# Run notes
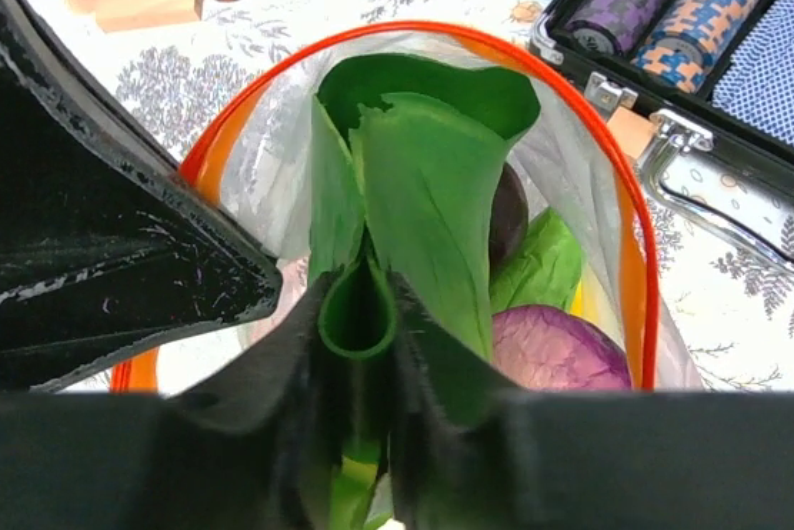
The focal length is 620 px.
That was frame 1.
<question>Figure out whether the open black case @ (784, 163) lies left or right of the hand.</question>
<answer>right</answer>
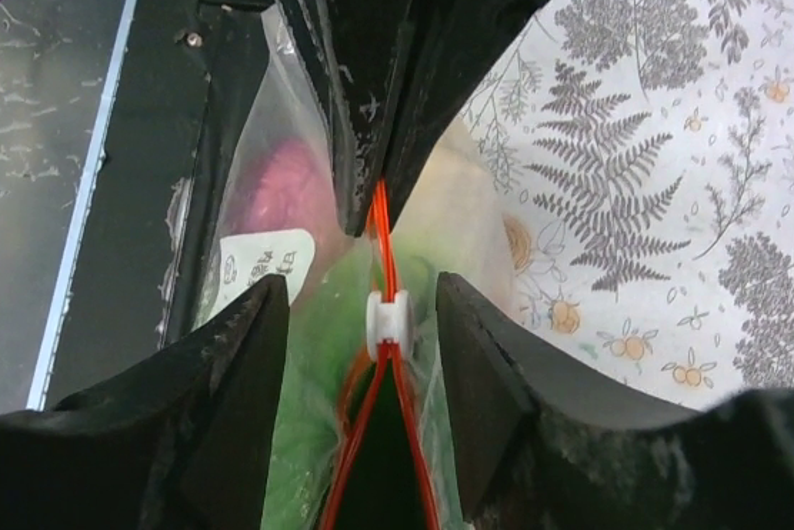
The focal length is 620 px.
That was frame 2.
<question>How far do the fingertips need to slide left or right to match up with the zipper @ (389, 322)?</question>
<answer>0.6 centimetres to the right</answer>
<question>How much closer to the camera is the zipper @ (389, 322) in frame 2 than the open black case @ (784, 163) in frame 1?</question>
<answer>17.7 centimetres</answer>
